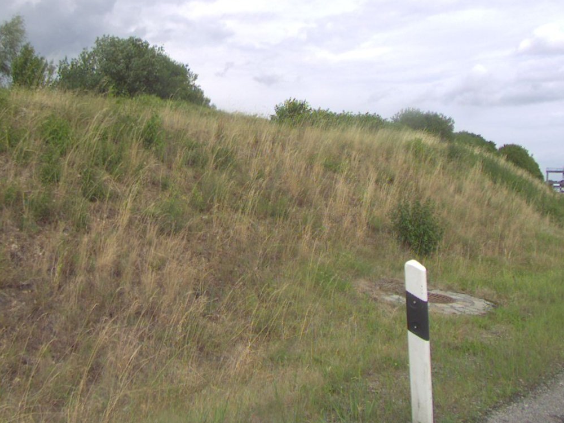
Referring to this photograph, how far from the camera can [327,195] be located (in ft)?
41.9

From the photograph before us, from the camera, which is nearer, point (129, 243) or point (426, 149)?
point (129, 243)

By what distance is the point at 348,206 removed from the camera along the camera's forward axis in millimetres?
12524

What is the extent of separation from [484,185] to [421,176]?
768cm

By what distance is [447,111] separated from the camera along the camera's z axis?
75385 mm

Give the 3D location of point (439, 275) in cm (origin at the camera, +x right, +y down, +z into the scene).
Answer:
(261, 103, 1007)

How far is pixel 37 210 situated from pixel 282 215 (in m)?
4.89

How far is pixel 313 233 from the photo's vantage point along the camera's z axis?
10.4 metres

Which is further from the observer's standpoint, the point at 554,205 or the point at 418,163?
the point at 554,205

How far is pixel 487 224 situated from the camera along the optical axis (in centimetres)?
1823

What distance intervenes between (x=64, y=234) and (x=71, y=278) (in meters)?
0.73

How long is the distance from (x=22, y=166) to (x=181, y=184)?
277 centimetres

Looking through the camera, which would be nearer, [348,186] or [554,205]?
[348,186]

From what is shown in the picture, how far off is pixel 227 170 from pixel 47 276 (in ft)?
16.3

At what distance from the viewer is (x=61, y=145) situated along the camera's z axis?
7996 millimetres

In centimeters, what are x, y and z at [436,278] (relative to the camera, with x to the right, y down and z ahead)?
(252, 107, 998)

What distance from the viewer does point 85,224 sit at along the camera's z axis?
22.6ft

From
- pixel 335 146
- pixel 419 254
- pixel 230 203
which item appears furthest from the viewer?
pixel 335 146

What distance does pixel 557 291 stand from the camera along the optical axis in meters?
9.40

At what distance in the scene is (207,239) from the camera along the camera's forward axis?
8321 mm

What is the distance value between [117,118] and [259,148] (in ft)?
12.6

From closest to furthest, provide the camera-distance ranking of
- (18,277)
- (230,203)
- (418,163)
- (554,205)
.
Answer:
1. (18,277)
2. (230,203)
3. (418,163)
4. (554,205)

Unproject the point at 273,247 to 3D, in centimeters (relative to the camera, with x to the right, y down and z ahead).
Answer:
(-14, 54, 875)
